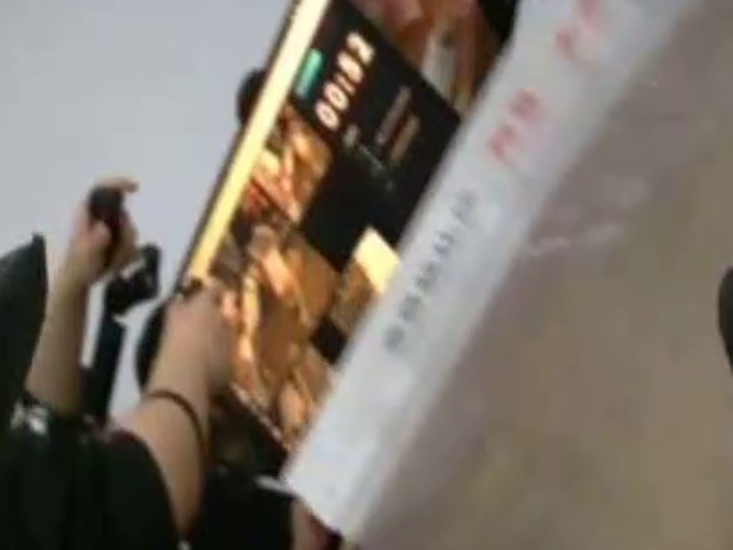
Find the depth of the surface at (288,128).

126.4 cm.

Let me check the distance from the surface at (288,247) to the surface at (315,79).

22.1 cm.

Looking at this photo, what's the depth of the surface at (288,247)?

135.7 cm.

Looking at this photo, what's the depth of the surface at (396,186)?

129.4 cm.

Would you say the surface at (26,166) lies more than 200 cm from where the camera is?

Yes.

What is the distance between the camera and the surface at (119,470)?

78.7 cm.

